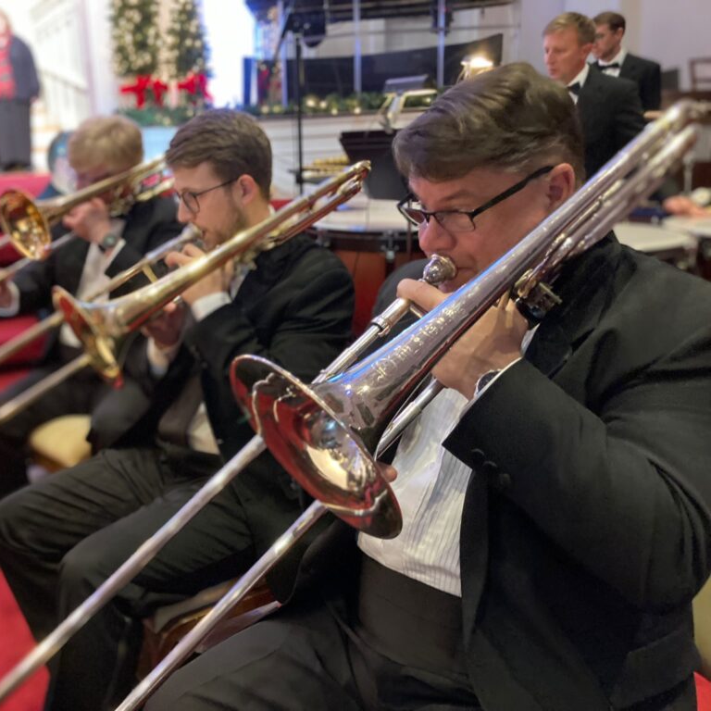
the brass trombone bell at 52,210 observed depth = 2.48 metres
